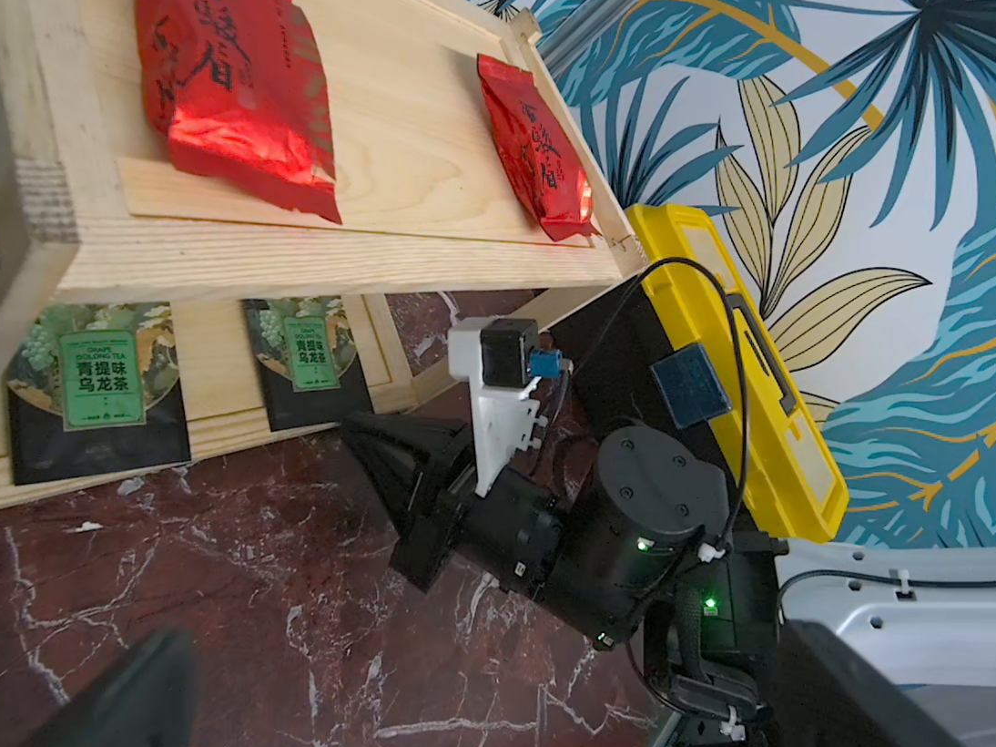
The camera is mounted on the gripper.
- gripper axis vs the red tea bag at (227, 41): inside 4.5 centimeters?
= No.
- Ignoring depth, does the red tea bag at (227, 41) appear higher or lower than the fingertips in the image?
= Higher.
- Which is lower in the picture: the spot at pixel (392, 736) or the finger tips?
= The spot at pixel (392, 736).
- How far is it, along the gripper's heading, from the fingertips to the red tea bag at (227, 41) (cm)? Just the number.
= 13.7
